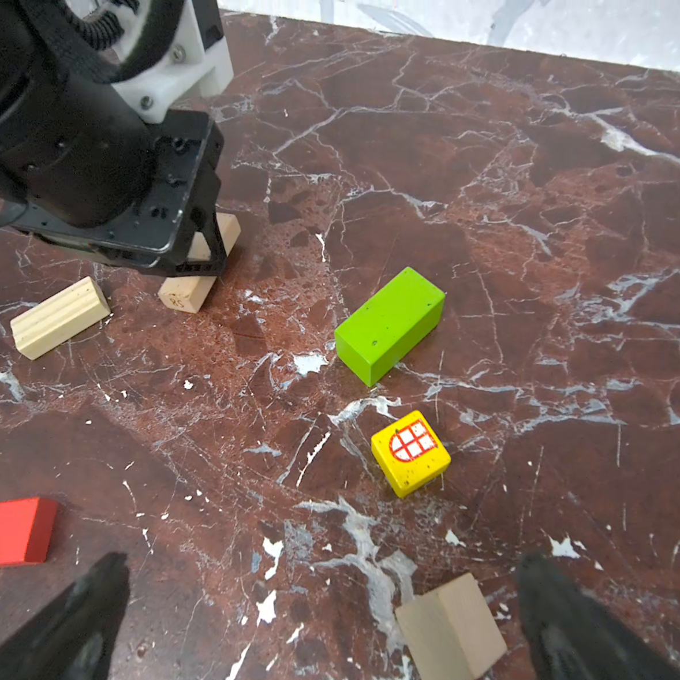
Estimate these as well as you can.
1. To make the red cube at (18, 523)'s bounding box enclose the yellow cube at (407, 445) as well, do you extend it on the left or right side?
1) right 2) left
1
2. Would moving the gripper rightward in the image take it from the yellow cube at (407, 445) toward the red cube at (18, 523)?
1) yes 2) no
2
